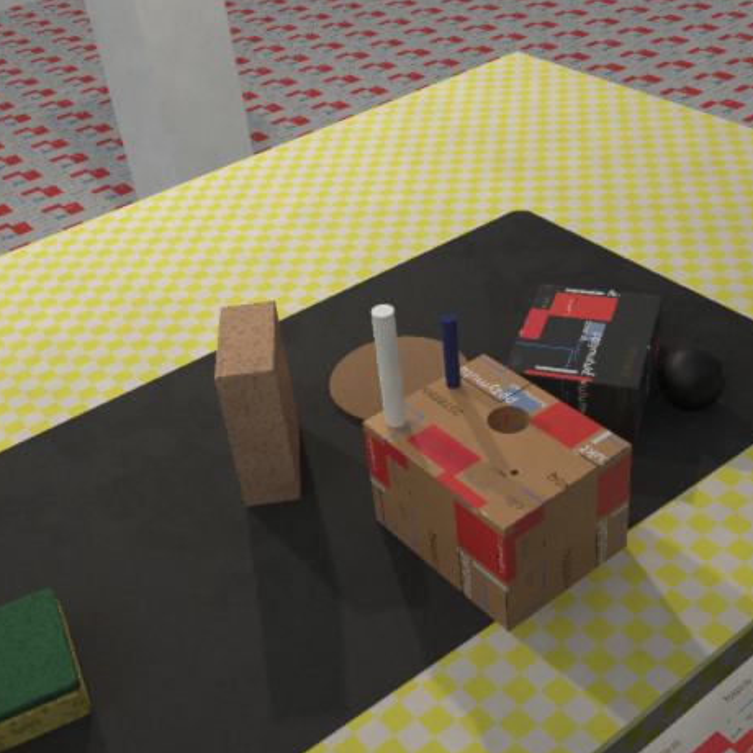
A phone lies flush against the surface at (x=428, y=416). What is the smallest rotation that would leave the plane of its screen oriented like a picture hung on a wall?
90°
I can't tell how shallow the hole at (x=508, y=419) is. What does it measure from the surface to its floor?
1.2 cm
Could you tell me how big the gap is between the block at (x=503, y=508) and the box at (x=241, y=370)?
4.9 cm
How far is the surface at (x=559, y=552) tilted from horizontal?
90°
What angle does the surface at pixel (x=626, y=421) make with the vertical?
0°
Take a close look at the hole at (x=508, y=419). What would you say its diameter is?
2.3 cm
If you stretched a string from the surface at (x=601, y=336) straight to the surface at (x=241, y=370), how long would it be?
22.8 cm
